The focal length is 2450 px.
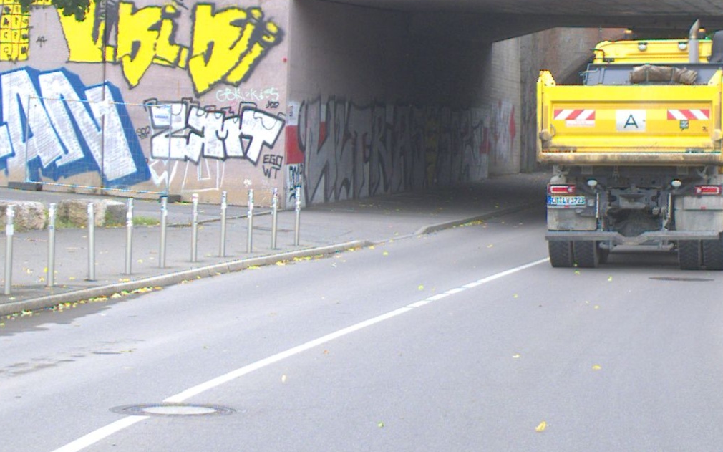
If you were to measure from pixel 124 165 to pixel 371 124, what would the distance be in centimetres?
692

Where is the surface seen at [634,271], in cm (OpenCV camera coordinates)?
(373, 62, 3362)

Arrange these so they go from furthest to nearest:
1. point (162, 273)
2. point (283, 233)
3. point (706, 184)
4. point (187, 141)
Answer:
point (187, 141)
point (283, 233)
point (706, 184)
point (162, 273)

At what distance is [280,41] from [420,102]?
12.5m

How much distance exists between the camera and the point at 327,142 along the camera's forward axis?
171 ft

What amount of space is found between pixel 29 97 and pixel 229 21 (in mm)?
5067

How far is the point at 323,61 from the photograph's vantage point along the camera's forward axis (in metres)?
51.7

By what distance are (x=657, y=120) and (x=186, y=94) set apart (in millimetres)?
20622

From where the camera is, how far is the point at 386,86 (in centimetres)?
5846

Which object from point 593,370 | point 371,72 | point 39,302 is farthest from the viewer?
point 371,72

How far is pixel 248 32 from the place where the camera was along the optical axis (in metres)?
51.2

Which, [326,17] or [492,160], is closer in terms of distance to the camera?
[326,17]

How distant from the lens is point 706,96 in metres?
32.6

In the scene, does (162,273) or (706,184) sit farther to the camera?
(706,184)

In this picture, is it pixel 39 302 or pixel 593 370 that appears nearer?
pixel 593 370

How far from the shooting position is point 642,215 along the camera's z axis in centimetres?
3435

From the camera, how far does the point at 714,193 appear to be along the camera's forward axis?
109 ft

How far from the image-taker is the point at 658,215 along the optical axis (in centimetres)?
3386

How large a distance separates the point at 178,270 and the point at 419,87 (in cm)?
3224

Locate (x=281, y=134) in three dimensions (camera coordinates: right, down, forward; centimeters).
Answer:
(-166, -189, 5083)

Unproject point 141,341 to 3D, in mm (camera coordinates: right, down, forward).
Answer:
(-1864, 970, 20759)

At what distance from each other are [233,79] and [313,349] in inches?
1240

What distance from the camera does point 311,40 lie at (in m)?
50.6
